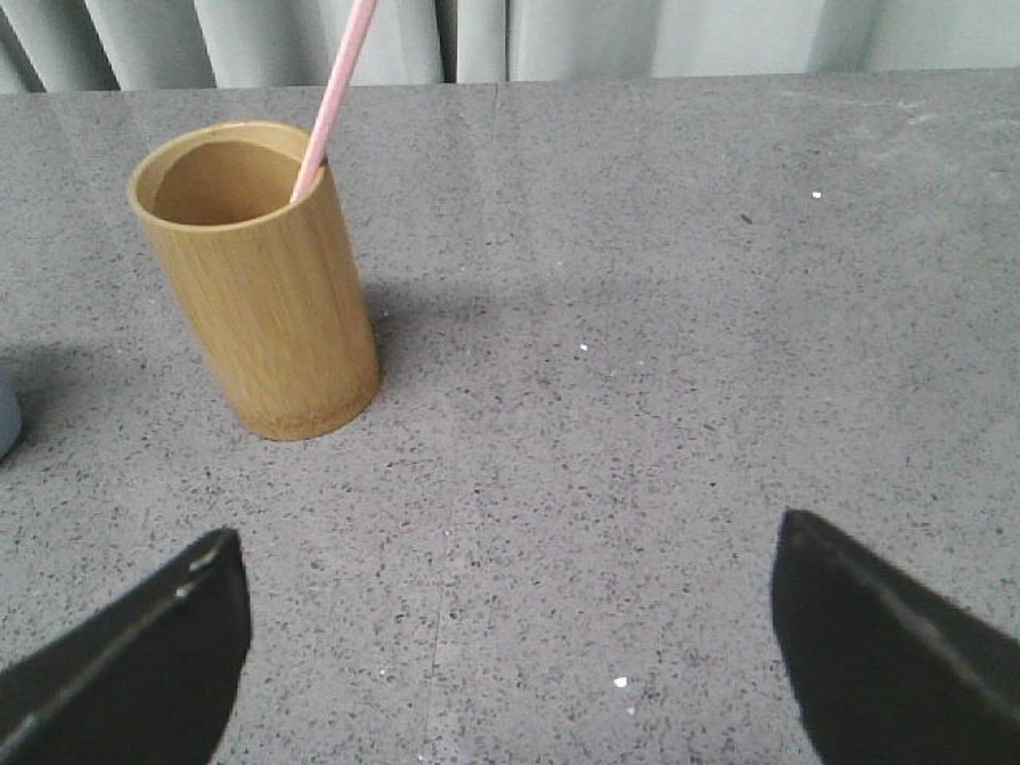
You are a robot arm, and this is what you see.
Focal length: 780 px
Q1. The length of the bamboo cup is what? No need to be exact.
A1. At full length, the bamboo cup measures close to 6 inches.

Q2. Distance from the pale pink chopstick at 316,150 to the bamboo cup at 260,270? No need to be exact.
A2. The vector from the bamboo cup at 260,270 to the pale pink chopstick at 316,150 has a length of 2 inches.

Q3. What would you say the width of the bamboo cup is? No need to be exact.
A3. The breadth of the bamboo cup is about 3 inches.

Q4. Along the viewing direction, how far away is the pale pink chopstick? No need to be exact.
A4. Relative to the camera, the pale pink chopstick sits at a depth of 12 inches.

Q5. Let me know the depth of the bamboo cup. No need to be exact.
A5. The depth at the bamboo cup is 12 inches.

